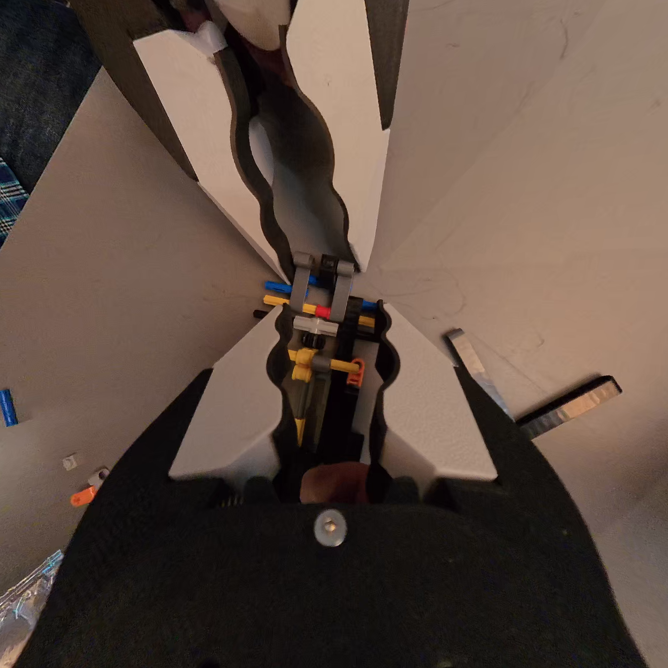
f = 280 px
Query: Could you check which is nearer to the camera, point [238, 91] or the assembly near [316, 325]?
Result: Point [238, 91].
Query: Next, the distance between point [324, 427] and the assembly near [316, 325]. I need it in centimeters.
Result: Roughly 5.4 cm.
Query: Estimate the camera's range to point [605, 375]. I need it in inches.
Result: Roughly 5.5 in.
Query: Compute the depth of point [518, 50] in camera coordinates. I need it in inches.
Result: Roughly 5.7 in.
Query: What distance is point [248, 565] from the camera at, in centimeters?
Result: Roughly 4.5 cm.
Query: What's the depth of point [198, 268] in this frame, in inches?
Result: Roughly 6.7 in.
